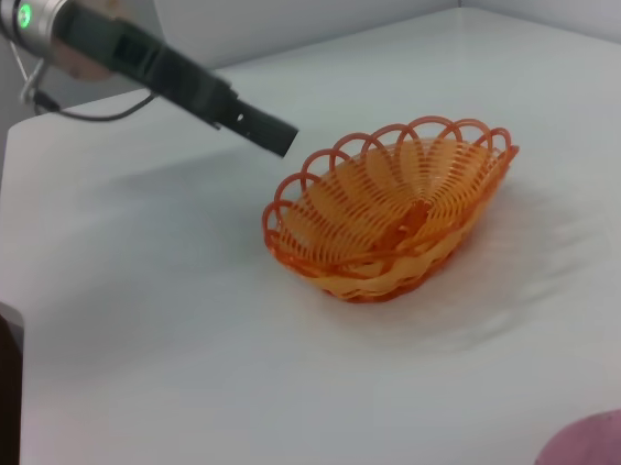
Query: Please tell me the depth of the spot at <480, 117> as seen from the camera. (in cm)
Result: Close to 54.7 cm.
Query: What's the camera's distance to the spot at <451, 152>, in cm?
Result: It's roughly 44.1 cm from the lens.
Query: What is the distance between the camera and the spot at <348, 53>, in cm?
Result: I'd say 78.5 cm.
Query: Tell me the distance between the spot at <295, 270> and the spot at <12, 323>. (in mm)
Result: My estimate is 190 mm.
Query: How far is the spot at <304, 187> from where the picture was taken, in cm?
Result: Depth: 42.1 cm.
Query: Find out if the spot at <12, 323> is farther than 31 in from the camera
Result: No
